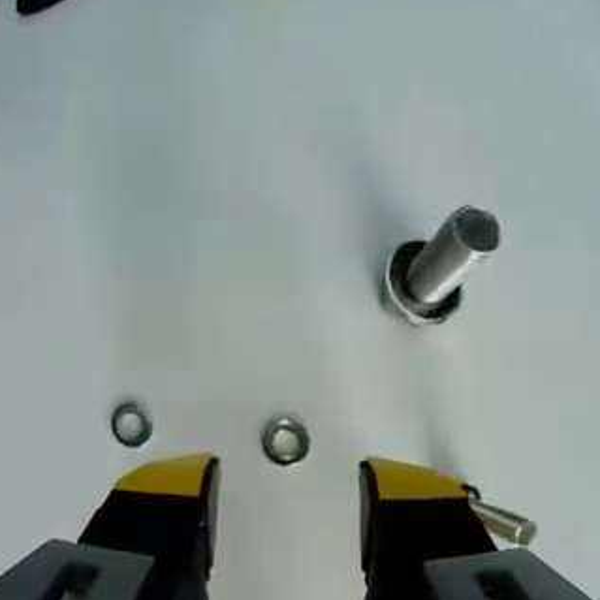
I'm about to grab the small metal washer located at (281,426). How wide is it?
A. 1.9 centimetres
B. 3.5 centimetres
A

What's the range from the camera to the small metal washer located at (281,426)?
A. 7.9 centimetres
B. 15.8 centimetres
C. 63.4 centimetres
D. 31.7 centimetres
B

